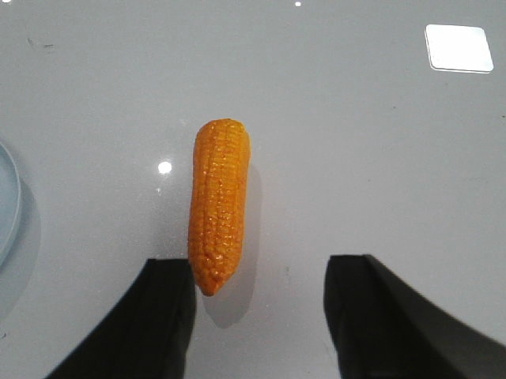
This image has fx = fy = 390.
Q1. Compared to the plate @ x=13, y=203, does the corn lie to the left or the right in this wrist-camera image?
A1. Right

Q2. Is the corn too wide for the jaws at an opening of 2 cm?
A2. Yes

